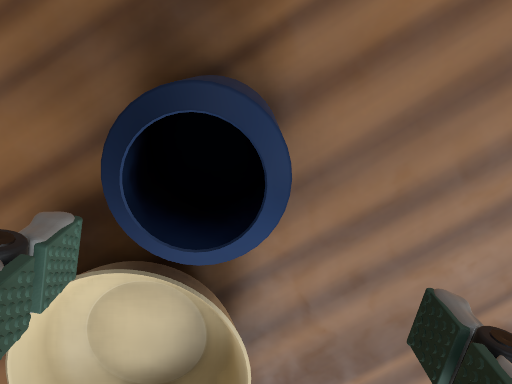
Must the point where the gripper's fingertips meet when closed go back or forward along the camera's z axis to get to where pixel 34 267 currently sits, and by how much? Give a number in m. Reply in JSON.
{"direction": "back", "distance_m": 0.028}

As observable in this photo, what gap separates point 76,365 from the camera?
28.7 cm

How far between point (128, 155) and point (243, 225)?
0.218 feet

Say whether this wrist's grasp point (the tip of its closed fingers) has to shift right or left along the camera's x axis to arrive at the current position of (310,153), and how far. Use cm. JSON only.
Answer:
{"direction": "right", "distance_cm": 3.4}

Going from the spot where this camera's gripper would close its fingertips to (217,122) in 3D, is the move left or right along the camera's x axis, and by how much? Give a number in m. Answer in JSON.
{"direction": "left", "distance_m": 0.021}

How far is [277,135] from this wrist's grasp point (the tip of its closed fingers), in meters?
0.060

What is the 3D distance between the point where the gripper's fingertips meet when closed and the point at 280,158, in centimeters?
5.3

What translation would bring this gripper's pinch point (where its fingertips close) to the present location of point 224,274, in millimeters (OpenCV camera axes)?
(-20, 24, 138)

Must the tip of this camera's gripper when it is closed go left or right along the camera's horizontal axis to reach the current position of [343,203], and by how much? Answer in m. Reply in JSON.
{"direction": "right", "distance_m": 0.056}

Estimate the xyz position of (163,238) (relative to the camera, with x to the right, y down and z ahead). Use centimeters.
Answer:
(-4.3, 2.2, 20.2)

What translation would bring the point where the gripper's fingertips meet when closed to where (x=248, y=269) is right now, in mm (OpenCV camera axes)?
(-4, 21, 137)

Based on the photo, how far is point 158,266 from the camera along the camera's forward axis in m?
0.249

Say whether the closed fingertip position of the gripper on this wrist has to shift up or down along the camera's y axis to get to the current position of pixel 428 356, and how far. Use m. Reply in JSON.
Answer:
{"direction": "down", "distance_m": 0.022}

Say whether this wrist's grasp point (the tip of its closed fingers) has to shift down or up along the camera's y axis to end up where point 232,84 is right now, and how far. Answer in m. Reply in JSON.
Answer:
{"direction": "up", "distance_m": 0.078}

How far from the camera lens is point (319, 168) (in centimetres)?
26.5

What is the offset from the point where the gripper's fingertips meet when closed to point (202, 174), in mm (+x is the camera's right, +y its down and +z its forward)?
(-31, -41, 114)

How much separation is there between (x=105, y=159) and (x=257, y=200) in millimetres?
91

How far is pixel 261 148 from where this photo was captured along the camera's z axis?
0.551ft

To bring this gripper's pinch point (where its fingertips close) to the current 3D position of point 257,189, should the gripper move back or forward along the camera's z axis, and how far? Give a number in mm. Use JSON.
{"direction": "forward", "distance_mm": 113}

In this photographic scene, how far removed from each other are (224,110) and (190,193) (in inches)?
4.27
